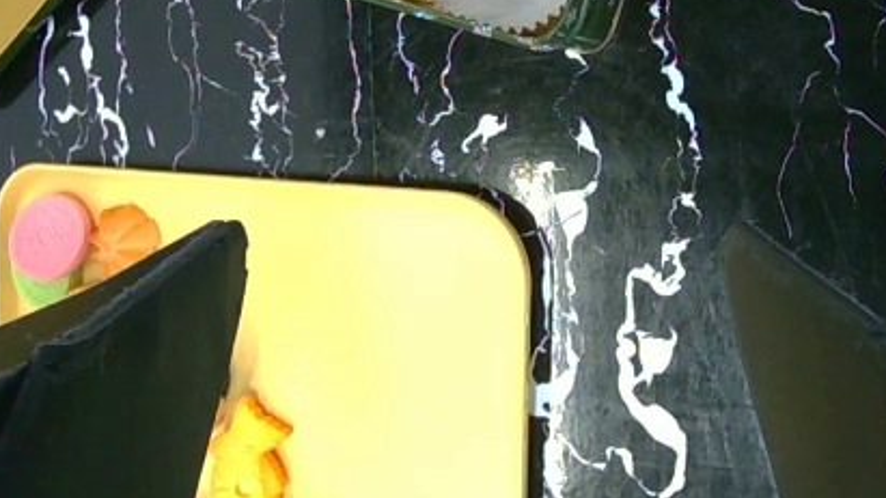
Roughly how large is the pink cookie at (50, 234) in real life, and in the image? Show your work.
True size ~ 4.4 cm
Edge pixels: (50, 195), (50, 281)
Apparent size = 281 - 195 = 86 px
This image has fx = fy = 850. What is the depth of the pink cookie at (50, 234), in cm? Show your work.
Depth = focal length * true size / apparent size = 850 * 4.4 / 86 = 43.5 cm
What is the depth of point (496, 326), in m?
0.34
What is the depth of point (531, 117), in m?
0.34
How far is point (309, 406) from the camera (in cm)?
38.4
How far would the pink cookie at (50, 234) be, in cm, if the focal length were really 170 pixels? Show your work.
Depth = focal length * true size / apparent size = 170 * 4.4 / 86 = 8.7 cm
